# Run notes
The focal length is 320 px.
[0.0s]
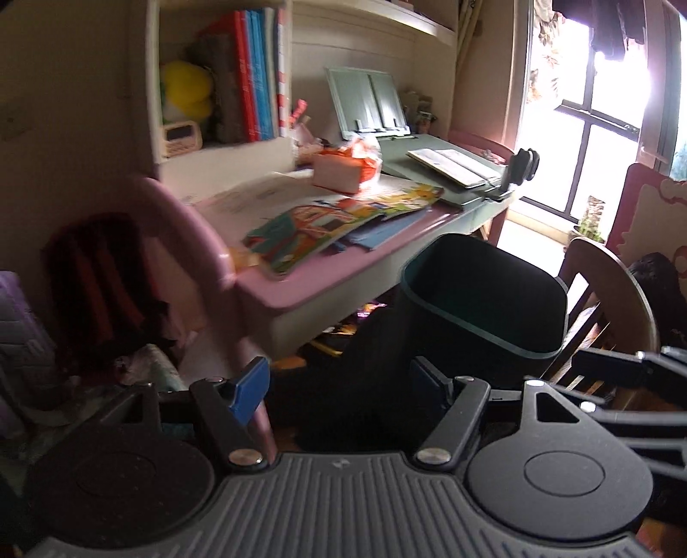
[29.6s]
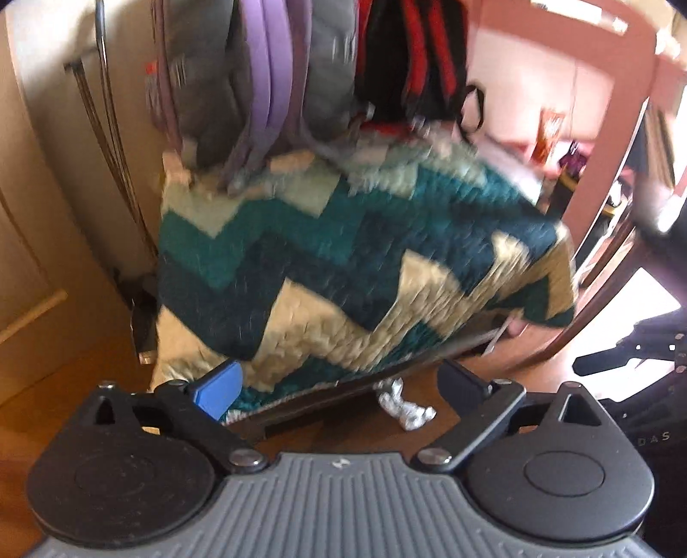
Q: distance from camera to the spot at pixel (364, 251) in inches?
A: Approx. 15.0 inches
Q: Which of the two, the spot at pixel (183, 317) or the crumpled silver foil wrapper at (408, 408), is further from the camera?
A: The crumpled silver foil wrapper at (408, 408)
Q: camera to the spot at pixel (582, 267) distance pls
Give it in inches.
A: Approx. 32.2 inches
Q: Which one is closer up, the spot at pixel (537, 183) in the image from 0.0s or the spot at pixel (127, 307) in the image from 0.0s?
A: The spot at pixel (127, 307) in the image from 0.0s
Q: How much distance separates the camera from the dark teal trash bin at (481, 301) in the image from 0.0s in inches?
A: Approx. 20.1 inches
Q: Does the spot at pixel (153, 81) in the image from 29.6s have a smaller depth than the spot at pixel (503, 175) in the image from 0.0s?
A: Yep
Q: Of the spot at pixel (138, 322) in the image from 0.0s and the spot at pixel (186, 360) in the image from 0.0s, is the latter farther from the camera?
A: Yep
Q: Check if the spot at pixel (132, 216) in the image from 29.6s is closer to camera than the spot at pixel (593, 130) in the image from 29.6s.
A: Yep
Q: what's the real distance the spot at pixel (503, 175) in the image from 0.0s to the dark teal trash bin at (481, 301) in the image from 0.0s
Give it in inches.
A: Approx. 13.6 inches
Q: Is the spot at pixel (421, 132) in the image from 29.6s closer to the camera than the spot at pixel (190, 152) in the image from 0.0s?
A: Nope
